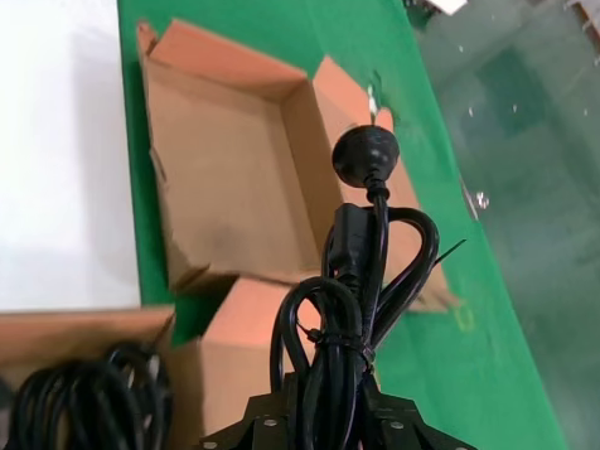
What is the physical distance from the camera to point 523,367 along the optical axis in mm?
697

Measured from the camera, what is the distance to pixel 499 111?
3611 millimetres

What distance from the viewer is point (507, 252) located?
2706 millimetres

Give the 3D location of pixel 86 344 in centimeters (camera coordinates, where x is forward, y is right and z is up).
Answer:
(30.0, -12.9, -7.2)

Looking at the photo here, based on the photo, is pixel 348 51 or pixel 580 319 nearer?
pixel 348 51

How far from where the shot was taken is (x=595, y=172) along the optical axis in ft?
14.50

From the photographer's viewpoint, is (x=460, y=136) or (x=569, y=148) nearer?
(x=460, y=136)

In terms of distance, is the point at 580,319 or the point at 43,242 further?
the point at 580,319

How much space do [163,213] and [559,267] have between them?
3226mm

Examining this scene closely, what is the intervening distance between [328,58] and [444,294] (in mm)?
324

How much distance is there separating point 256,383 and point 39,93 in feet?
0.92

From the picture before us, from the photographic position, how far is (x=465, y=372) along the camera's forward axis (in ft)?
1.97

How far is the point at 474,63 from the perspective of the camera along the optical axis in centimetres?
371.3

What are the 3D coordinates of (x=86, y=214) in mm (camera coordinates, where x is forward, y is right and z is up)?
(366, -159, 8)

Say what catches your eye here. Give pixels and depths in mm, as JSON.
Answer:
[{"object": "empty box", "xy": [223, 178], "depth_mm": 468}]

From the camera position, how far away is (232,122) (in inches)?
20.05

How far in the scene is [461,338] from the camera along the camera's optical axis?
2.049ft

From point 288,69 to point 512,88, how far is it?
4048 mm
